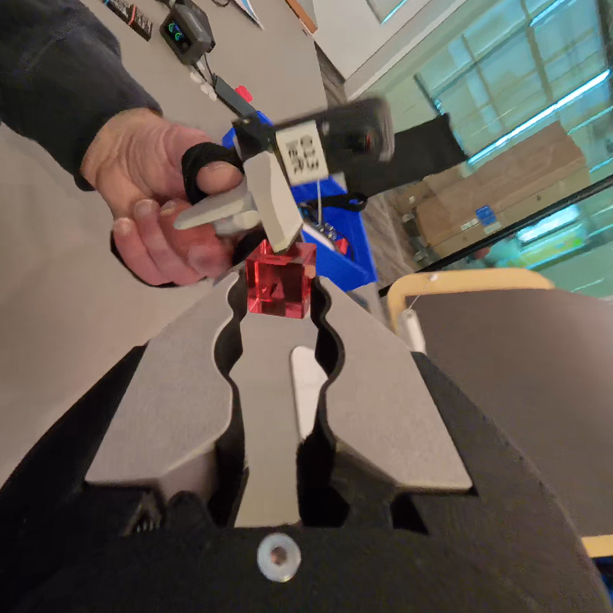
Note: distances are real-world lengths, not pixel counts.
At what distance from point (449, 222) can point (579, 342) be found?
3731 millimetres

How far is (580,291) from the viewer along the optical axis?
448.2cm

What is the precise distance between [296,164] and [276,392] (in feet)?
1.003

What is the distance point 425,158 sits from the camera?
4.381 ft

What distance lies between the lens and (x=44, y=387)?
267 millimetres

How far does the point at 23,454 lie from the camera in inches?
9.42

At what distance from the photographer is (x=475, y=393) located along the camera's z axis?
0.431 meters

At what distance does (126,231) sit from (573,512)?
48.3cm

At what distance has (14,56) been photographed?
199 mm

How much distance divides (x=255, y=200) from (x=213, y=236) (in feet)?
0.237

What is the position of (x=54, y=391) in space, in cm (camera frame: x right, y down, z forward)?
(-20.7, 6.9, 27.1)

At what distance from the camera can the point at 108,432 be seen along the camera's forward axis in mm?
67

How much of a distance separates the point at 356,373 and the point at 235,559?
4.9 centimetres

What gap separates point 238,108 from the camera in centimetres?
74.4

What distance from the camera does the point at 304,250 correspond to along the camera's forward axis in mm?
148

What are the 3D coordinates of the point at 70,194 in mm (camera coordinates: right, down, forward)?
(-252, -118, 355)

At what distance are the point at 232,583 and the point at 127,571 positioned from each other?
0.014m

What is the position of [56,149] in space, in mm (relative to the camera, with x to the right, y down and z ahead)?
(-168, -105, 225)
